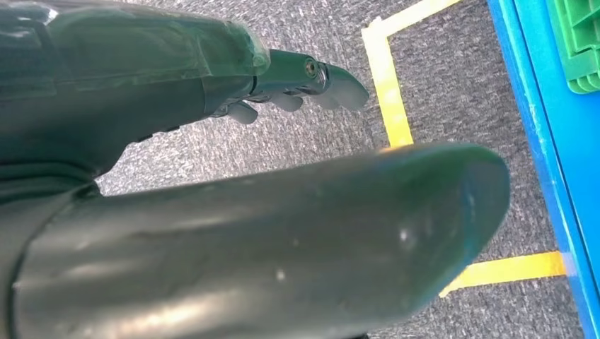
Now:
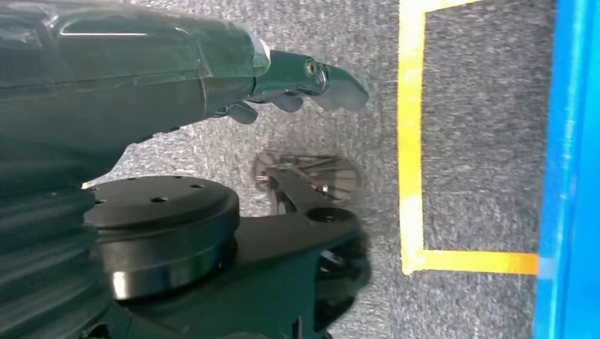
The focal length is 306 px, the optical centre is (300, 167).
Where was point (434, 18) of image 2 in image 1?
[397, 39]
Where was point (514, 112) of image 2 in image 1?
[502, 106]
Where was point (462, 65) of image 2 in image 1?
[436, 74]
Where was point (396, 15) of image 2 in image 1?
[362, 46]
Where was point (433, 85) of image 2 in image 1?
[414, 100]
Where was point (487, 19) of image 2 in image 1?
[446, 27]
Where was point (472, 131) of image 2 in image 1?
[465, 134]
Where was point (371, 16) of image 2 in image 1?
[338, 53]
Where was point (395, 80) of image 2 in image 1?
[376, 105]
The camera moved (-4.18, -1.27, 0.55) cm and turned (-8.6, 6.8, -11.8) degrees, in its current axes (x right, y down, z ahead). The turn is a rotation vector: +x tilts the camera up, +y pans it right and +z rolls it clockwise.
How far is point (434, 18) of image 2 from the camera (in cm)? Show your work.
Match in image 1: (397, 39)
Lens distortion: small
Corrected for the turn = (397, 39) rotated by (8.6, -6.8, 11.8) degrees = (393, 8)
Shift in x = 393 - 434 = -41 px
Pixels from centre = 393 - 300 = 93 px
Depth = (focal length * move right - pixels from centre * move ahead) / shift = (306 * (-4.18) - 93 * 0.55) / (-41) = (-1279.08 - 51.15) / (-41) = -1330.23 / (-41) = 32.4 cm
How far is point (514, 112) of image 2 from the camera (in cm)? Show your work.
Match in image 1: (502, 106)
Lens distortion: small
Corrected for the turn = (502, 106) rotated by (8.6, -6.8, 11.8) degrees = (471, 101)
Shift in x = 471 - 514 = -43 px
Pixels from centre = 471 - 300 = 171 px
Depth = (focal length * move right - pixels from centre * move ahead) / shift = (306 * (-4.18) - 171 * 0.55) / (-43) = (-1279.08 - 94.05) / (-43) = -1373.13 / (-43) = 31.9 cm
